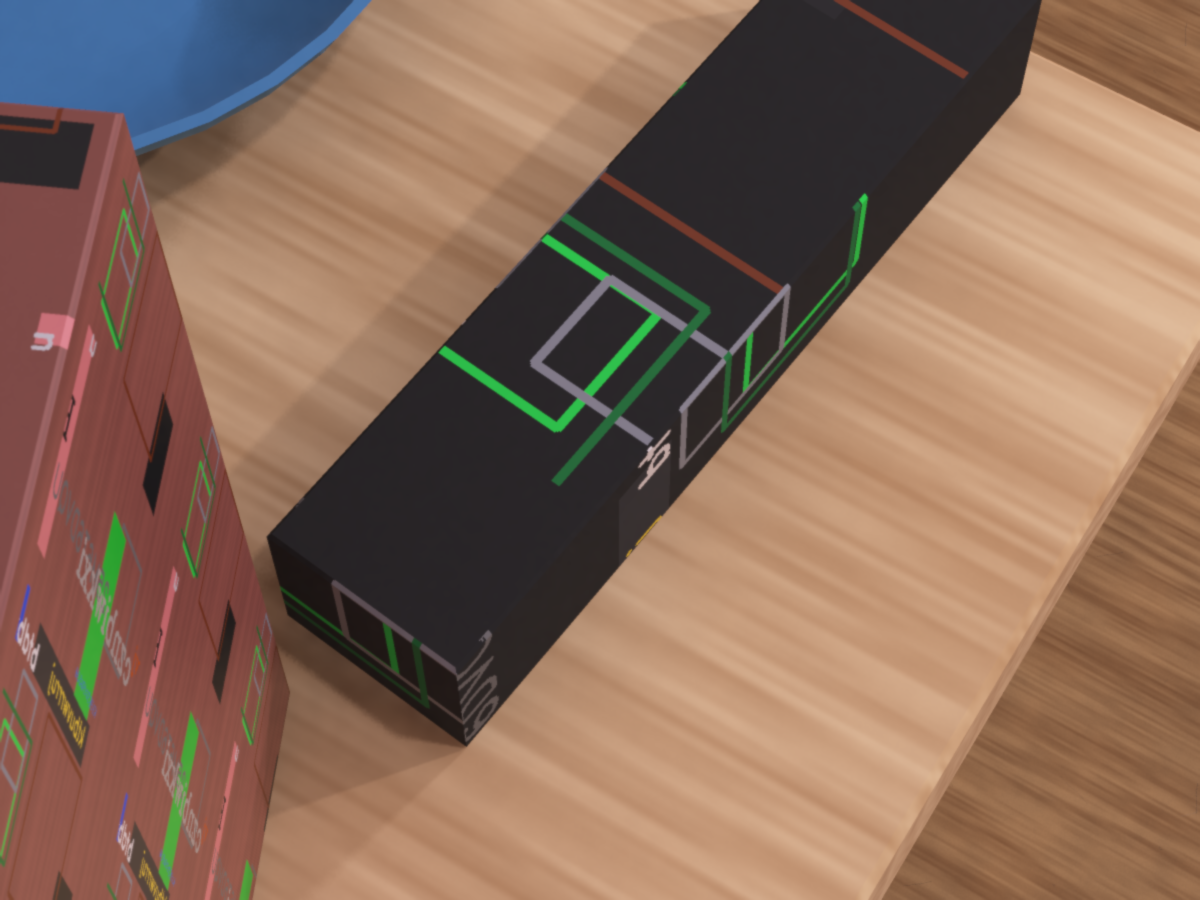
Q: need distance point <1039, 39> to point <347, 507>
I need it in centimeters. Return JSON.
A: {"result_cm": 130.1}
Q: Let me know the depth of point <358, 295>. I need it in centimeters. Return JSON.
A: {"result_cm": 56.5}
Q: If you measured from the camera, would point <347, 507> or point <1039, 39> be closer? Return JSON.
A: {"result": "point <347, 507>"}
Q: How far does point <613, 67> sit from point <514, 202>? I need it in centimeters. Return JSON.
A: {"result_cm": 4.1}
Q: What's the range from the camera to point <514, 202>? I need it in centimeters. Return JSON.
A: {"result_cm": 57.6}
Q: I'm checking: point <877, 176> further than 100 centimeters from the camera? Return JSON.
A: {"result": false}
